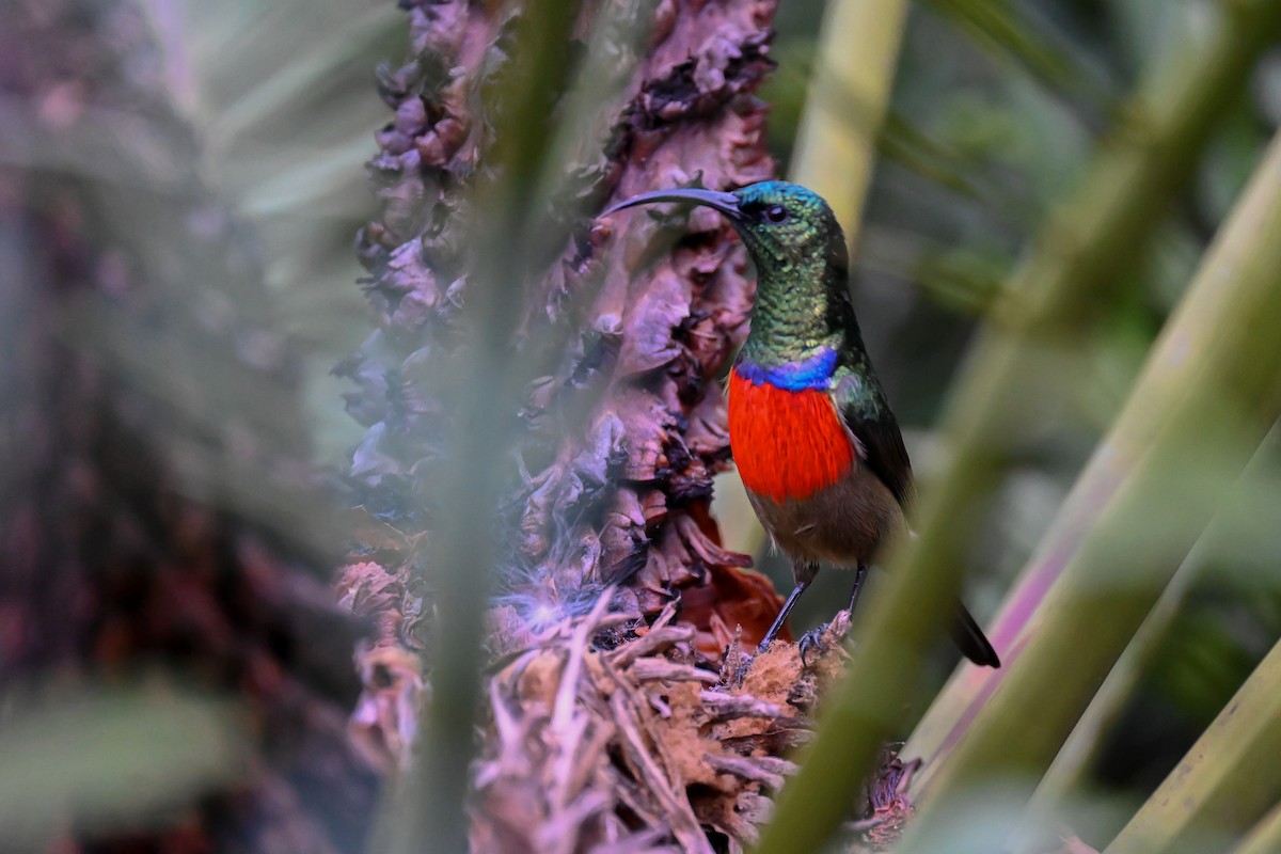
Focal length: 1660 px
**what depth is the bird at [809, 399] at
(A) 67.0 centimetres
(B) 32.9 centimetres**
(B) 32.9 centimetres

